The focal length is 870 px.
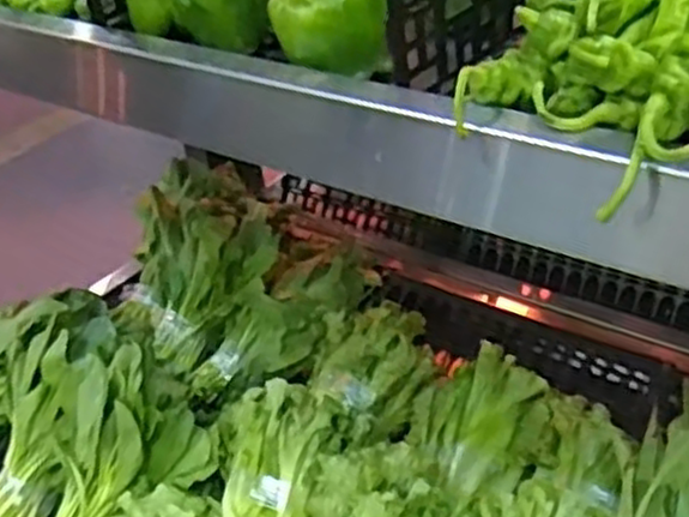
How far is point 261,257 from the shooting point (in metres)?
1.092

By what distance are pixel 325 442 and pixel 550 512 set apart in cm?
23.0

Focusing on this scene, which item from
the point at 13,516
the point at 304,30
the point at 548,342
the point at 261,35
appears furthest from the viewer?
the point at 548,342

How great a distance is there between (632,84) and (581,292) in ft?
2.575

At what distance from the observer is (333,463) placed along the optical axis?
76.3 cm

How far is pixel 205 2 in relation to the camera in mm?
658

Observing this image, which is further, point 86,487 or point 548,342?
point 548,342

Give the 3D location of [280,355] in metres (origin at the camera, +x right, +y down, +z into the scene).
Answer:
(-0.080, 0.123, 1.097)

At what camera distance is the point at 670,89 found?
41.4cm

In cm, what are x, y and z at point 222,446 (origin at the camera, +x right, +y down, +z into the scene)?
(-12.4, 19.1, 87.8)

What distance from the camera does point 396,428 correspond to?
982mm

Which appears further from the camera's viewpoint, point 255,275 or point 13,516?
point 255,275

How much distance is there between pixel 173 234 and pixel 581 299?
56.8 cm

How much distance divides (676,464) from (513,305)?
61.2 cm

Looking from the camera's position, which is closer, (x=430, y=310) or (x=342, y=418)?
(x=342, y=418)

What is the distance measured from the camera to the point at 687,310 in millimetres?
1115

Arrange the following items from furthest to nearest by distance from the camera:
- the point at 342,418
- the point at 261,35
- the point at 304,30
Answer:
1. the point at 342,418
2. the point at 261,35
3. the point at 304,30

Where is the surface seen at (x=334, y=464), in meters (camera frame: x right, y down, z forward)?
(-0.008, 0.183, 0.761)

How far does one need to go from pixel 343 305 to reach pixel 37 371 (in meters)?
0.367

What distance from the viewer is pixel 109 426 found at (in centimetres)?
90.0

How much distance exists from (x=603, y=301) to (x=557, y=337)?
15.5cm

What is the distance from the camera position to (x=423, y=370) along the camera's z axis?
39.21 inches

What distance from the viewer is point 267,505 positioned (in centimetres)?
80.0
